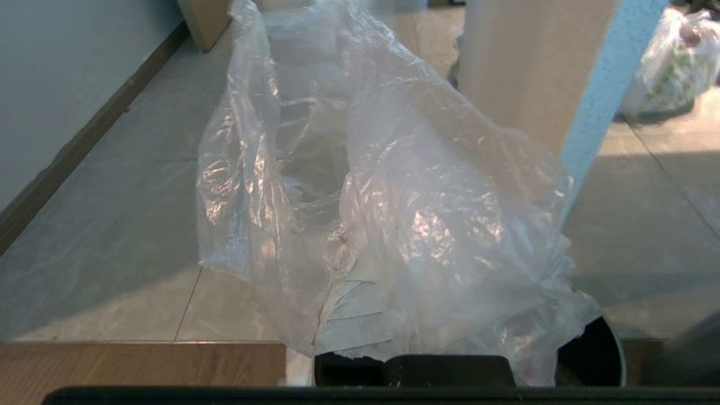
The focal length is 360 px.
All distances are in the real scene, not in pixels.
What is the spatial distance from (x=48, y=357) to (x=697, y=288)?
142.2 centimetres

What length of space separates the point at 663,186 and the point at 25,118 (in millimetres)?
1861

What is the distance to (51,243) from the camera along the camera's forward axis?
1.00 meters

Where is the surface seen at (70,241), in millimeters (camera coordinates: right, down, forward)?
(-811, 104, 1000)

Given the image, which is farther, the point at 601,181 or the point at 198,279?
the point at 601,181

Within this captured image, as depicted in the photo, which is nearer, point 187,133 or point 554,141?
point 554,141

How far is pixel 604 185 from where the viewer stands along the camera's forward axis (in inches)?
40.22

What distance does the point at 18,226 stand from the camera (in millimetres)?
1033

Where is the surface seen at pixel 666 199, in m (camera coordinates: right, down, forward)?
(0.823, -0.010, 0.967)

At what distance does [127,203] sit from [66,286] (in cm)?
28.1

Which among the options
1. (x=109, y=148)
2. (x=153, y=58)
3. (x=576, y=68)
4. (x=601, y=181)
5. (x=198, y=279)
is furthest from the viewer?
(x=153, y=58)

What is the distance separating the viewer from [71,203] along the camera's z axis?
3.621ft

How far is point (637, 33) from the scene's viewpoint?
316mm

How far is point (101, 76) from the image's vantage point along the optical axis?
1370mm

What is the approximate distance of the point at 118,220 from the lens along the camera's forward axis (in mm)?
1036

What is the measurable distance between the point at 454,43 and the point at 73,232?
1.57 metres

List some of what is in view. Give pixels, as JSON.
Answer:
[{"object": "trash bag", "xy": [427, 213]}]

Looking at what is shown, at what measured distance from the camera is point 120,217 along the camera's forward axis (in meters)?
1.05
